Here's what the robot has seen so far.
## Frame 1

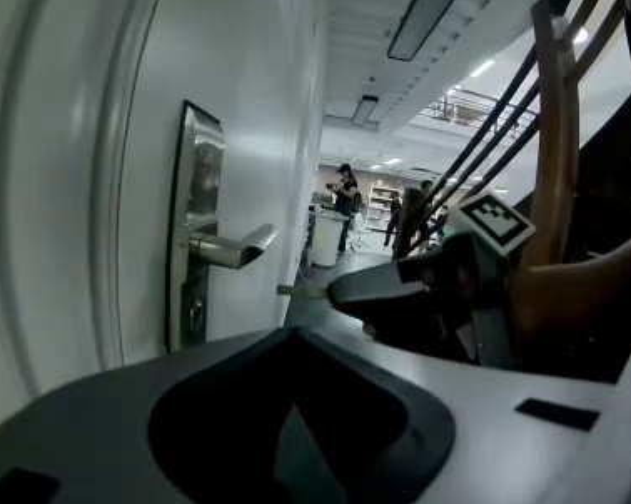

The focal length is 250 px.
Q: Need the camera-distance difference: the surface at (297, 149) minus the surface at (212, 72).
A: 73.6 cm
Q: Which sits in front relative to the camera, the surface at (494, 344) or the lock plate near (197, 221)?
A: the surface at (494, 344)
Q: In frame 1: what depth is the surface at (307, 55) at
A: 77.0 cm
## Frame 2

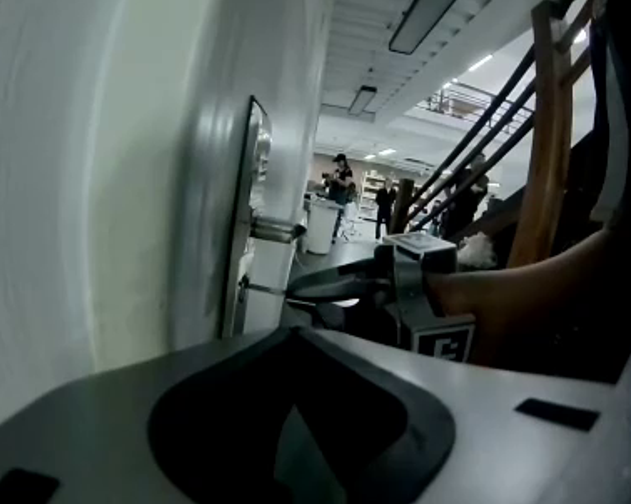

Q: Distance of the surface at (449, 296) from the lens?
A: 23.3 cm
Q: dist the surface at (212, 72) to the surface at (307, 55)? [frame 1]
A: 81.3 cm
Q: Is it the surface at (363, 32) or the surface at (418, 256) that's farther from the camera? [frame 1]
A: the surface at (363, 32)
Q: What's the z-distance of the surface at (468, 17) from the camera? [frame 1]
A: 126.4 cm
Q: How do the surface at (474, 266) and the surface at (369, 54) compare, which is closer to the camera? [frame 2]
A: the surface at (474, 266)
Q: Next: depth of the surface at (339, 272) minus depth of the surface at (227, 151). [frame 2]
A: 10.4 cm
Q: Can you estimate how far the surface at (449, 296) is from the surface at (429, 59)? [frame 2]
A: 292.3 cm
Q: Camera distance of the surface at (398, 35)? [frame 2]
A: 139.9 cm
